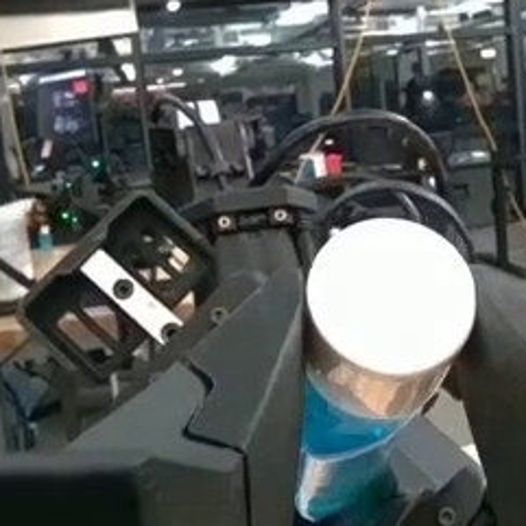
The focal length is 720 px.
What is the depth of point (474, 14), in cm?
509.1
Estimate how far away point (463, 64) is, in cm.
510.0
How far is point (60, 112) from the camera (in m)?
4.03
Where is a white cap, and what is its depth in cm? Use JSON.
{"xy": [389, 284], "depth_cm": 9.8}
